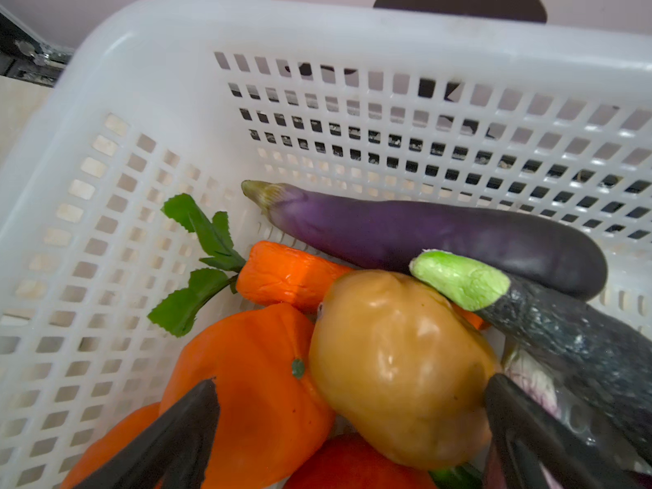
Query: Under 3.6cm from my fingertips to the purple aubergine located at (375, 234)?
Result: No.
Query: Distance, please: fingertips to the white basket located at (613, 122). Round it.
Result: roughly 13cm
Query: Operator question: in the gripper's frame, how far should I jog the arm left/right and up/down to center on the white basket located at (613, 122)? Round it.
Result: 10cm to the right, 8cm up.
